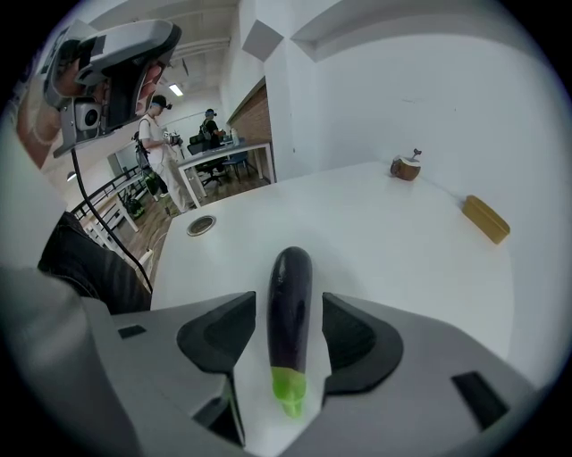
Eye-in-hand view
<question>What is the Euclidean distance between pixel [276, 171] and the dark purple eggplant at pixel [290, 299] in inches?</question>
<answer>54.6 inches.</answer>
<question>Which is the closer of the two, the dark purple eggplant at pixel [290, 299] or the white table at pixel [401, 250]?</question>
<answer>The dark purple eggplant.</answer>
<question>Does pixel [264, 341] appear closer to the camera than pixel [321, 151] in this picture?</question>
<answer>Yes.</answer>
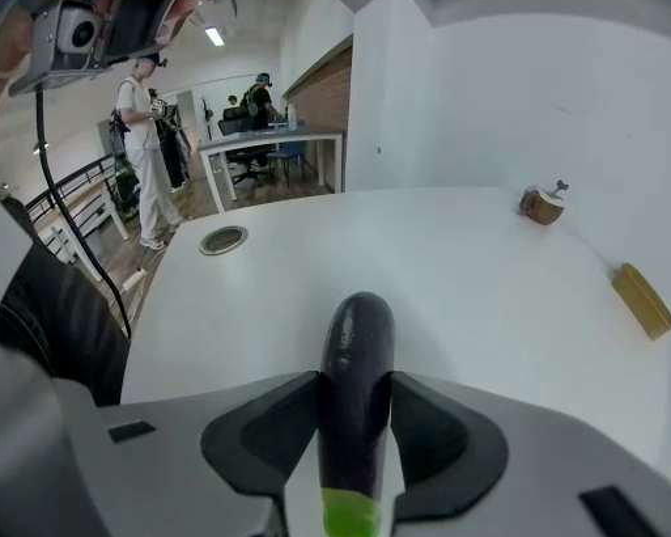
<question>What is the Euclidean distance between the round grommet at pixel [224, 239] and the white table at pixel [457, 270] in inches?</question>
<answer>12.1 inches.</answer>
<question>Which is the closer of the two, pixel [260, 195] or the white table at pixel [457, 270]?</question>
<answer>The white table at pixel [457, 270].</answer>
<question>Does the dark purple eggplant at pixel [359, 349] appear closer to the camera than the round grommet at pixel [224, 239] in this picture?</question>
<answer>Yes.</answer>
